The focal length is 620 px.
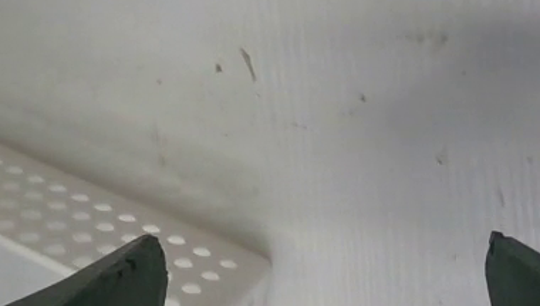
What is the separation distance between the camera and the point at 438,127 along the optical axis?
257 millimetres

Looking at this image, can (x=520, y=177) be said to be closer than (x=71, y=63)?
Yes

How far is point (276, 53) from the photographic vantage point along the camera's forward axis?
11.22 inches

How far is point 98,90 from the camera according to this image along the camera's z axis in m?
0.338

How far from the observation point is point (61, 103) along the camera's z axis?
35.2 centimetres

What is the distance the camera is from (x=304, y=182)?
292mm

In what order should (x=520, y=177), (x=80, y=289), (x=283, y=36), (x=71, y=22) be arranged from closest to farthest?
(x=80, y=289)
(x=520, y=177)
(x=283, y=36)
(x=71, y=22)

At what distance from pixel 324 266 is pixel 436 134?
8.8 centimetres

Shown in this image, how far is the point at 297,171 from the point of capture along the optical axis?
11.53 inches

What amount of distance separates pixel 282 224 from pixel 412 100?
0.091 metres

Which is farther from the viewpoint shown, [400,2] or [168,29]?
[168,29]

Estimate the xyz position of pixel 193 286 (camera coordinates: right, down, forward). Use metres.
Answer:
(-0.031, 0.057, 0.265)

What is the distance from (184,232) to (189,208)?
1.7 cm

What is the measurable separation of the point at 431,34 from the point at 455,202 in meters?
0.073

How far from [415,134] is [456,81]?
0.095ft

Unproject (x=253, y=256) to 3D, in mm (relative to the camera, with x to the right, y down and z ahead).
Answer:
(-7, 52, 308)

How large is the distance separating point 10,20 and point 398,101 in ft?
0.739

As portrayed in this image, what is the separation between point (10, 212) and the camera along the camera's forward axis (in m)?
0.294

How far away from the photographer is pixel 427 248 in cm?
27.2

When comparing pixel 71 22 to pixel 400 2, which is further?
pixel 71 22

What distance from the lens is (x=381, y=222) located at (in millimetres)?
279

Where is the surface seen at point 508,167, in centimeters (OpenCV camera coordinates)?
(10.1, 0.5, 24.7)

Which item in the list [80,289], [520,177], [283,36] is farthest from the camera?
[283,36]
